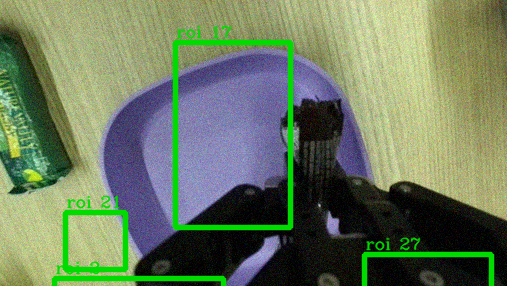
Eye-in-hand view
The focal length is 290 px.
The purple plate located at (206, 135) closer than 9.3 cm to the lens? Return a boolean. False
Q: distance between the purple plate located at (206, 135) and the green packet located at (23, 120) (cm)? I'd say 13.3 cm.
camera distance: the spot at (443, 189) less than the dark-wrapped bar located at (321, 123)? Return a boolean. False
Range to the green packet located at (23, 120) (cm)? Roughly 21.2 cm from the viewpoint.
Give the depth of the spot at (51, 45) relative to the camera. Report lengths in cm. Depth: 21.9 cm.
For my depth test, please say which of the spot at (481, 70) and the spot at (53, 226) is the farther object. The spot at (53, 226) is further.
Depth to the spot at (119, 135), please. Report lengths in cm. That's 21.1 cm.
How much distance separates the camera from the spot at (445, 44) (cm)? 20.1 cm, roughly.
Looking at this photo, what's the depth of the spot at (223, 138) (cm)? Somewhere near 22.6 cm.
